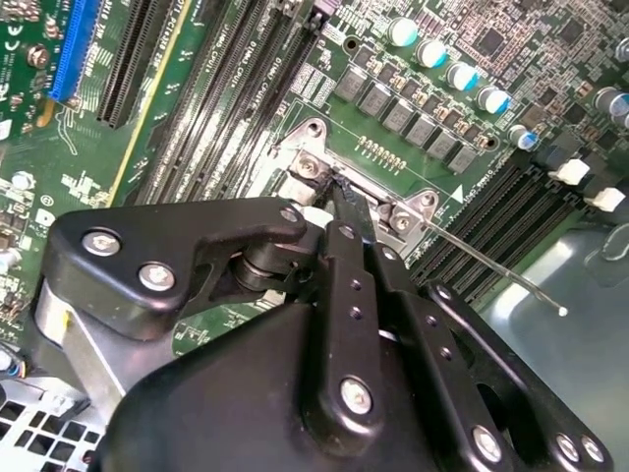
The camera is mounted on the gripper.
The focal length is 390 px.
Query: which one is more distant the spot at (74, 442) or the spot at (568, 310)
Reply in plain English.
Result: The spot at (74, 442) is farther.
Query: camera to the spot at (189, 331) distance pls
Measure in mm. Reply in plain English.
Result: 208 mm, roughly.
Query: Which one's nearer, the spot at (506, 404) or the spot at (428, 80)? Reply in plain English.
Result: It looks like the spot at (506, 404) is nearer.
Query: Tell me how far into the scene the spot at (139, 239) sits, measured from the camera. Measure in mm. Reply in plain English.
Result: 77 mm from the camera.
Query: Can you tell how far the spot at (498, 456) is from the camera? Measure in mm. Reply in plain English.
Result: Its depth is about 64 mm.
